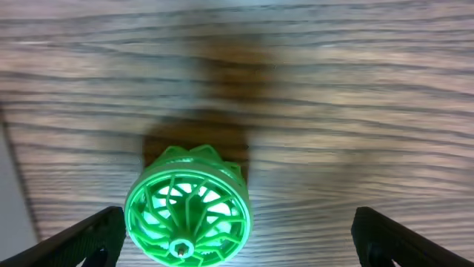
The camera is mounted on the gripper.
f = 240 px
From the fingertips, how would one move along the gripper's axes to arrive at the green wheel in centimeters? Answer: 1.6 cm left, 0.6 cm up and 0.5 cm back
